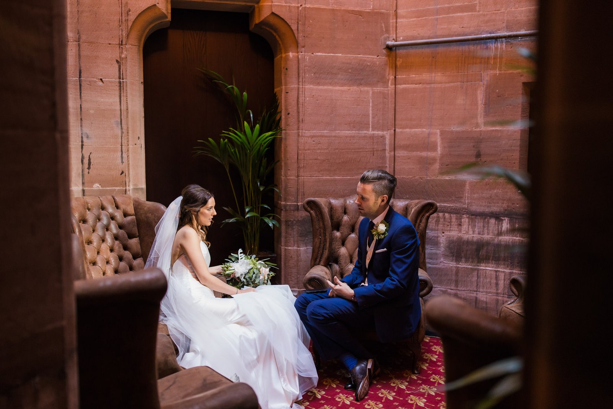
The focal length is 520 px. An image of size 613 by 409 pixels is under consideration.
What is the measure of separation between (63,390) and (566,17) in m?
1.19

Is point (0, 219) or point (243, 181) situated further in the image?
point (243, 181)

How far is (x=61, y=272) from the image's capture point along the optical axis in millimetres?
1135

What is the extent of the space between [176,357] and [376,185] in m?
1.75

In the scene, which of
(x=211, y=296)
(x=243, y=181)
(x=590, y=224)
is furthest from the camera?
(x=243, y=181)

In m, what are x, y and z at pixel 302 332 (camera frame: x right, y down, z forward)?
(-0.03, 0.90, 3.67)

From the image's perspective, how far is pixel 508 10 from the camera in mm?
4641

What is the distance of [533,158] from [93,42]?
14.6 ft

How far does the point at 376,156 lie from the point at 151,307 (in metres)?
3.94

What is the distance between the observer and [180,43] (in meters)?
4.97

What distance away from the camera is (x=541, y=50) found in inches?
29.7

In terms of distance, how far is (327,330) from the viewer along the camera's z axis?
3543 millimetres

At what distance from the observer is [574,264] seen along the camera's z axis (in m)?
0.72

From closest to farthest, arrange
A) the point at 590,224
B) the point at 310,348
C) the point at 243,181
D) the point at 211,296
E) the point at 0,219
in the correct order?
the point at 590,224 < the point at 0,219 < the point at 211,296 < the point at 310,348 < the point at 243,181

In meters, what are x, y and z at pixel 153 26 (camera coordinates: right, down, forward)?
(-1.38, -1.60, 4.67)

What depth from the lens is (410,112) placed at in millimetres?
5047

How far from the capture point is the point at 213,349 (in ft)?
10.0

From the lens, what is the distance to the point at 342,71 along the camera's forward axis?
4.98 m

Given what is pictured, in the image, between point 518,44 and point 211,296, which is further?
point 518,44

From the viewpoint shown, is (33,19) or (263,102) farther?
(263,102)

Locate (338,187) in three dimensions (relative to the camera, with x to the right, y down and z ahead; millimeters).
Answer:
(307, -162, 5039)

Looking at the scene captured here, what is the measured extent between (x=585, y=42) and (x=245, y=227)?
451 centimetres

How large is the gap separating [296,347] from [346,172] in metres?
2.13
